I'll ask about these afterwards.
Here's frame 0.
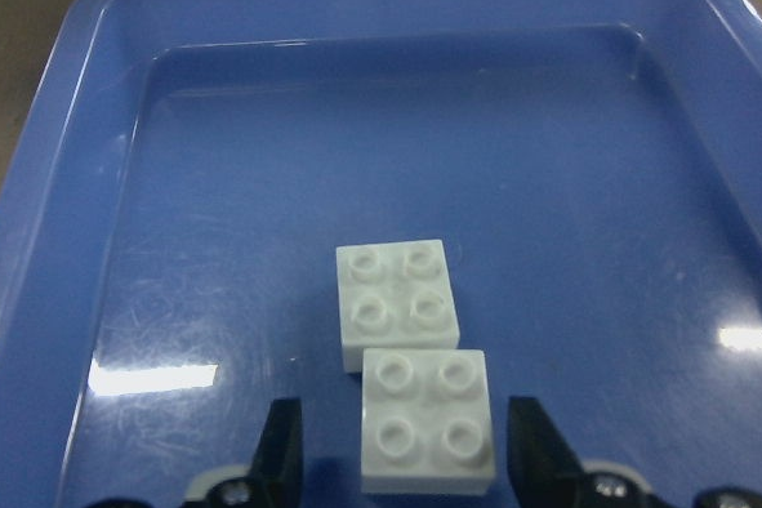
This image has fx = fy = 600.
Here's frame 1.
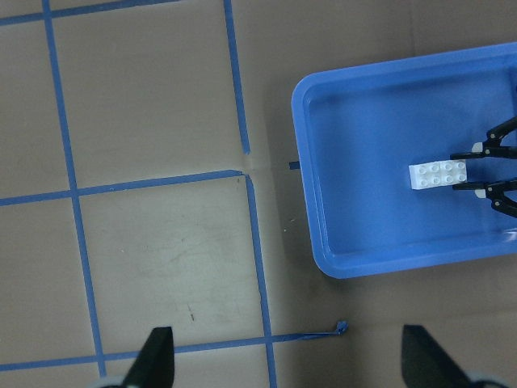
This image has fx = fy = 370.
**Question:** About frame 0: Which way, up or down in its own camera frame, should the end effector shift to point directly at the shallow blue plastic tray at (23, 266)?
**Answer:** up

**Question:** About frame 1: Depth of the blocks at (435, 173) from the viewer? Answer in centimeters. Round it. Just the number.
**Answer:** 48

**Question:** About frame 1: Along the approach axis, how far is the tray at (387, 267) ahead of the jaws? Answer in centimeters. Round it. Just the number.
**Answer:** 32

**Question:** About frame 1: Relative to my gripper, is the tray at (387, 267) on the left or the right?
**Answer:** right

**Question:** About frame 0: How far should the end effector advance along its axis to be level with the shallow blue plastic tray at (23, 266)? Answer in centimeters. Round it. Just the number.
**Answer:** 1

